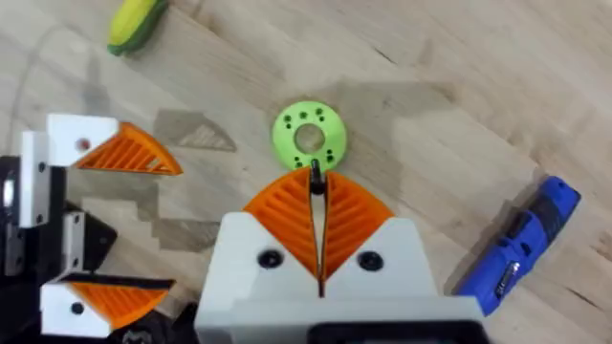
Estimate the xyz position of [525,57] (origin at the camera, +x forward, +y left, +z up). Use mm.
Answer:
(407, -251, 128)

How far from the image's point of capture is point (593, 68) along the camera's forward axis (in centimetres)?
40.7

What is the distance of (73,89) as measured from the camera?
16.85 inches

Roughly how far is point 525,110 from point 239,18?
14.00 inches

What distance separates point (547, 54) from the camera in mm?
406

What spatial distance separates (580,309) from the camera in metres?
0.465

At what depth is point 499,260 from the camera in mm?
417

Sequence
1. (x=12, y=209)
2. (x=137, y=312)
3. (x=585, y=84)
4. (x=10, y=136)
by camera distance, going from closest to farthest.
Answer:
1. (x=12, y=209)
2. (x=137, y=312)
3. (x=585, y=84)
4. (x=10, y=136)

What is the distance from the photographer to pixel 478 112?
42.0cm

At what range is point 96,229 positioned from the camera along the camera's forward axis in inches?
13.76

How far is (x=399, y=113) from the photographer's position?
0.422 metres

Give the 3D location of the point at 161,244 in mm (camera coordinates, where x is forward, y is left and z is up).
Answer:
(465, 198, -103)

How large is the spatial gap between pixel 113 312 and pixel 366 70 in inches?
13.75

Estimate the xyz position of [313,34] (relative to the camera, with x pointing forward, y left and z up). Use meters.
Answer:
(0.408, -0.003, 0.154)

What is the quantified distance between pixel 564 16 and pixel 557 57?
0.148 feet

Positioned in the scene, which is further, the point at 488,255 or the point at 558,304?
the point at 558,304

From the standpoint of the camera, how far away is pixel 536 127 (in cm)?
42.2

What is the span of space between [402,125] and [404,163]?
48mm

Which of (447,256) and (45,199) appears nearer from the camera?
(45,199)

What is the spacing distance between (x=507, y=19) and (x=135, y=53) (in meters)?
0.436

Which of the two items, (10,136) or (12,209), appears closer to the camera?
(12,209)

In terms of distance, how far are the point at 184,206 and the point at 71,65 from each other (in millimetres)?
218

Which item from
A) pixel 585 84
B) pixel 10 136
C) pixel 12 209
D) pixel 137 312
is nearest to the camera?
pixel 12 209
